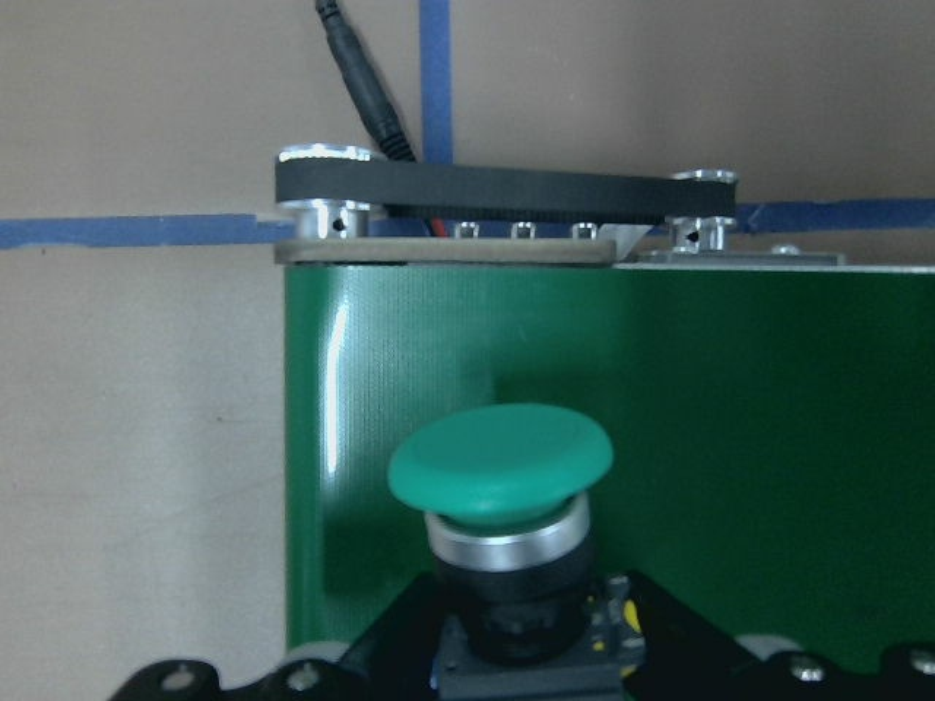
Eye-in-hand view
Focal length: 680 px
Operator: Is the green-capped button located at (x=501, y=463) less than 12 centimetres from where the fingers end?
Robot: Yes
